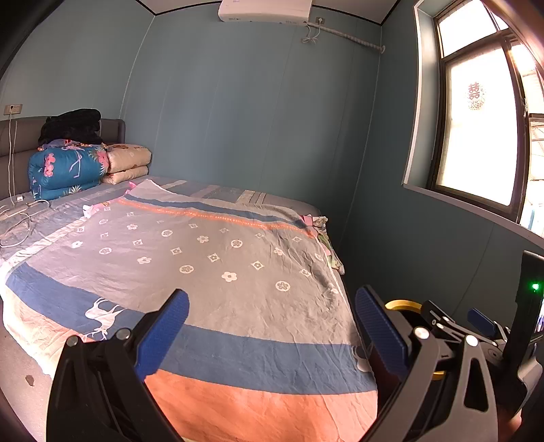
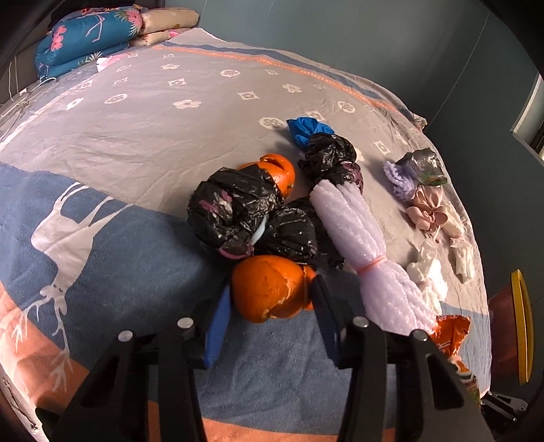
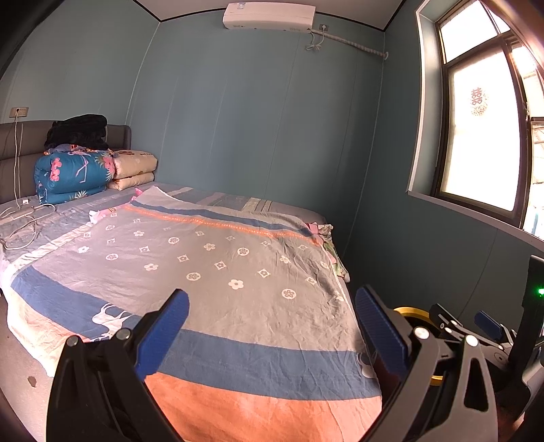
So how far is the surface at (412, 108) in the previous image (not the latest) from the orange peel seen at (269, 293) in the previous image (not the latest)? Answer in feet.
5.8 feet
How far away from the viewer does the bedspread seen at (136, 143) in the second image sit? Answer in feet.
0.6 feet
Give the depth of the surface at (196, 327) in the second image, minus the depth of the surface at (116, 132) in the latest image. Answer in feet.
-5.3 feet
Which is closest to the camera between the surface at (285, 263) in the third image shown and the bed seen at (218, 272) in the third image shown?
the bed seen at (218, 272) in the third image shown
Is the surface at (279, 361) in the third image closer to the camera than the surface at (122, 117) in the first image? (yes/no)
yes
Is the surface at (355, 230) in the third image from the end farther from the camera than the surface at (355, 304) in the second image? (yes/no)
yes
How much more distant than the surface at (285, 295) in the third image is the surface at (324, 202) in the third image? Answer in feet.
4.2 feet
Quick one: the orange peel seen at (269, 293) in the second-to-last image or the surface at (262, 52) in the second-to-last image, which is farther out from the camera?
the surface at (262, 52) in the second-to-last image
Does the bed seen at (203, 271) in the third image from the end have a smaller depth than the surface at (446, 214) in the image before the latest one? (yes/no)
no
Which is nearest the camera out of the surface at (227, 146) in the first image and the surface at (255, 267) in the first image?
the surface at (255, 267) in the first image
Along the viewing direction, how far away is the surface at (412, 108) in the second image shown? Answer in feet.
3.7 feet
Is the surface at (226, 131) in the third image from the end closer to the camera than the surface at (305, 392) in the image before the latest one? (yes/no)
no
